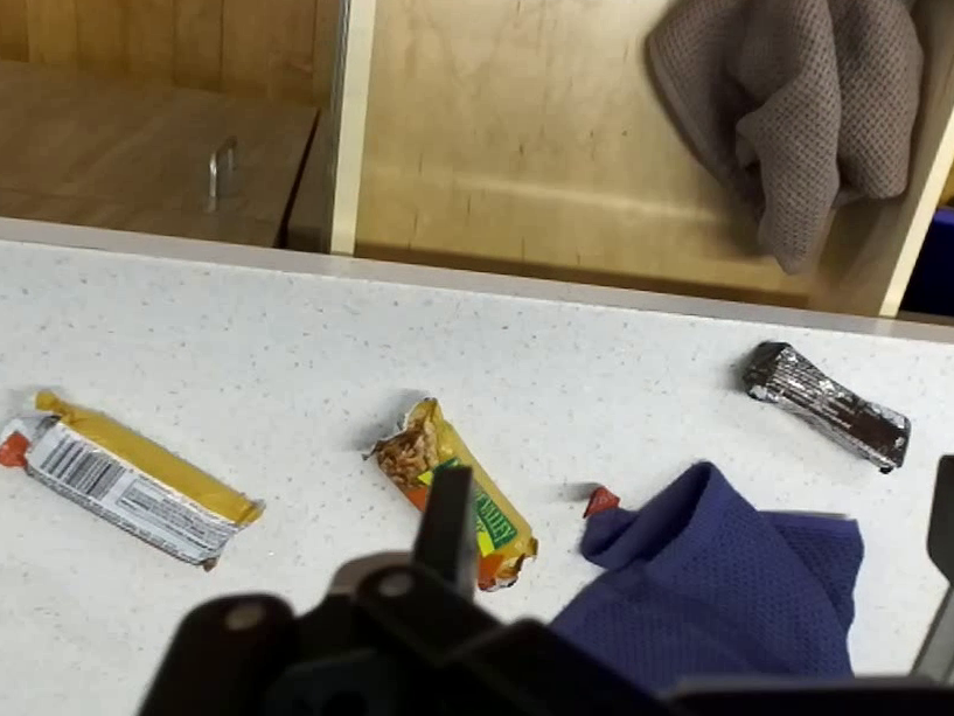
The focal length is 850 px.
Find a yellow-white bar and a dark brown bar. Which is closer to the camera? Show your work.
Yellow-white bar: pixel (129, 480), depth ~ 42.1 cm
Dark brown bar: pixel (826, 405), depth ~ 47.8 cm
Compare the depths: 42.1 < 47.8
Answer: yellow-white bar
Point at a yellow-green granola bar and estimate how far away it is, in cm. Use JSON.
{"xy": [496, 516], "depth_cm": 47.2}
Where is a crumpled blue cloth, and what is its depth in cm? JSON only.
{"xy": [737, 572], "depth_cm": 50.1}
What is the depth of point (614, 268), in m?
0.610
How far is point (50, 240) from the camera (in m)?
0.399
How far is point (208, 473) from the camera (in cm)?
45.6
